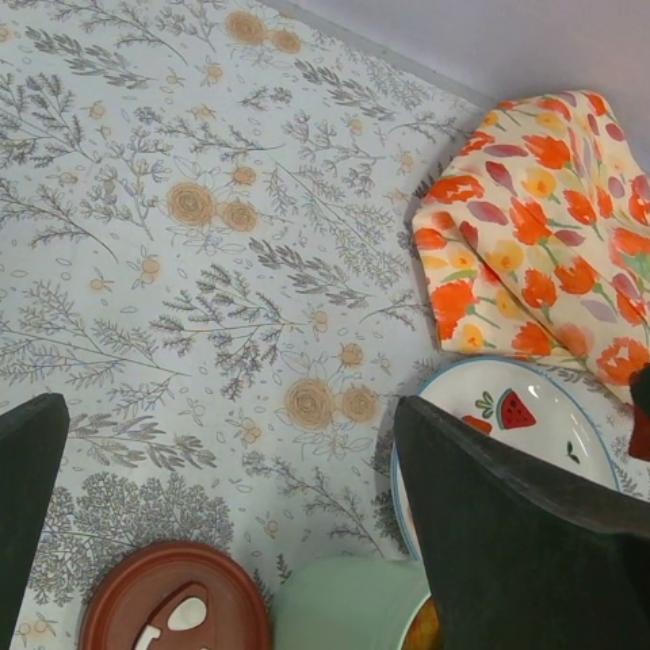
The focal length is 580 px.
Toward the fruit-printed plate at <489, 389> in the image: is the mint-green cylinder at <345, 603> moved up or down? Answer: up
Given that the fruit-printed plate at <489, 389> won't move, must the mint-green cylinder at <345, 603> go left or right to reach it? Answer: right
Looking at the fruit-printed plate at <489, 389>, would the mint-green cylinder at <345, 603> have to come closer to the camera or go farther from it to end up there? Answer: farther
